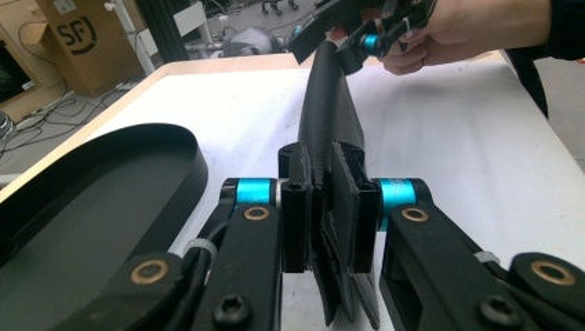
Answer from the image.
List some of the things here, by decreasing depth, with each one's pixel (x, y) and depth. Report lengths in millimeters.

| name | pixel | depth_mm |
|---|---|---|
| brown cardboard box | [88, 44] | 2032 |
| black oval tray | [122, 195] | 281 |

